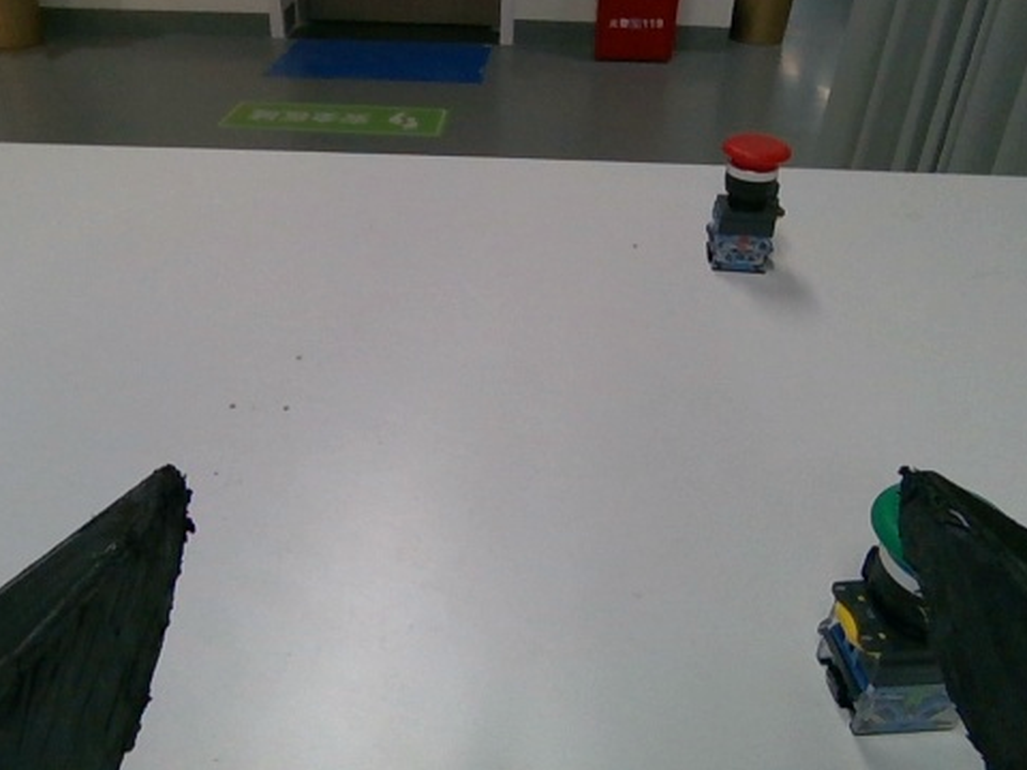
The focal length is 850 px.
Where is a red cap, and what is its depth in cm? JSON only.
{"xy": [754, 152], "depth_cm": 47.1}
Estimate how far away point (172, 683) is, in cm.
26.8
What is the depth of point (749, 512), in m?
0.335
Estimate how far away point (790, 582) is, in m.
0.305
